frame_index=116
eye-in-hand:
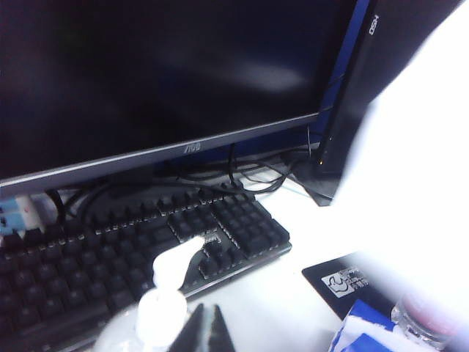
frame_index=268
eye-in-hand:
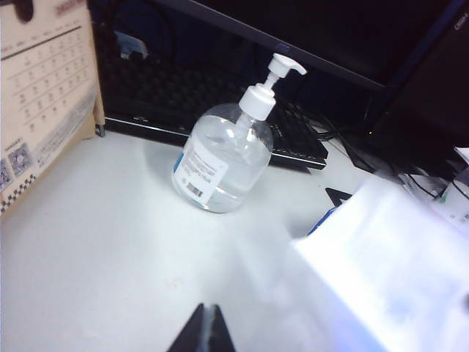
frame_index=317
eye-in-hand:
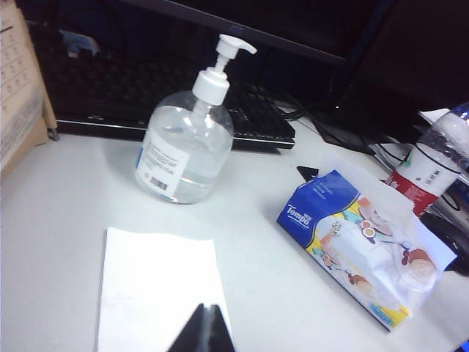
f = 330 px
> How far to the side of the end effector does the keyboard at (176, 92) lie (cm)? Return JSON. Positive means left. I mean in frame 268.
{"left_cm": 7.7}
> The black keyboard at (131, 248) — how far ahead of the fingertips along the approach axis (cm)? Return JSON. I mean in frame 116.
{"result_cm": 21.0}
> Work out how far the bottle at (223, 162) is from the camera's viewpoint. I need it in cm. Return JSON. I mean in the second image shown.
{"result_cm": 31.0}
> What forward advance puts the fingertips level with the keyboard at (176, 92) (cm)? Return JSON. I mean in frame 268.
{"result_cm": 36.3}
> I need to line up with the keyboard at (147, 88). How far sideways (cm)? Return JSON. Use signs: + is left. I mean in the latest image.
{"left_cm": 11.4}
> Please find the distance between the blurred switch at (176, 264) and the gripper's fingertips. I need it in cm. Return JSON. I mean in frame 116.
{"result_cm": 10.5}
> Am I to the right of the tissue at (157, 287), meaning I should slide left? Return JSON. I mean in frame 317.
{"result": true}
